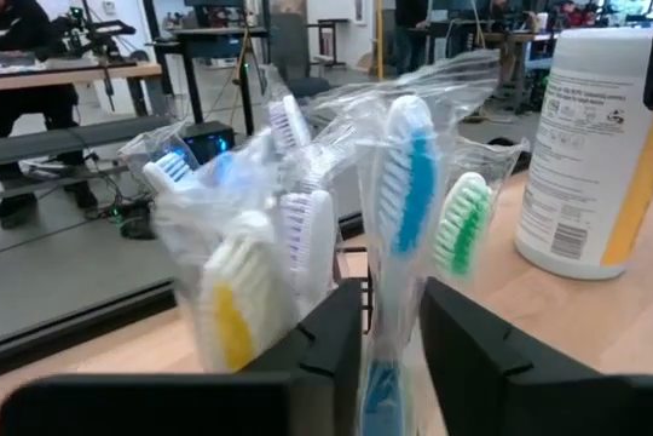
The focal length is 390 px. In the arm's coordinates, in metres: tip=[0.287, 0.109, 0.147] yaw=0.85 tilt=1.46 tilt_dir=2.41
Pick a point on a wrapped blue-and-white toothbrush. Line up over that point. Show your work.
Wrapped blue-and-white toothbrush: at (408, 182)
Where the gripper would land: (387, 290)
Gap right in the picture ≈ 0.004 m
Gap up in the picture ≈ 0.008 m
Picture right, in the arm's axes = (cos(yaw), sin(yaw)) = (cos(0.85), sin(0.85)) = (0.660, 0.751)
Picture up, in the arm's axes = (-sin(yaw), cos(yaw)) = (-0.751, 0.660)
Move = gap right × picture right + gap up × picture up = 0.004 × (0.660, 0.751) + 0.008 × (-0.751, 0.660) = (-0.003, 0.008) m
Target = tip + move = (0.287, 0.109) + (-0.003, 0.008) = (0.284, 0.117) m
Length of the move = √((-0.003)² + 0.008²) = 0.009 m
Lined up to begin with (within 0.02 m)? 0.009 < 0.02, so yes
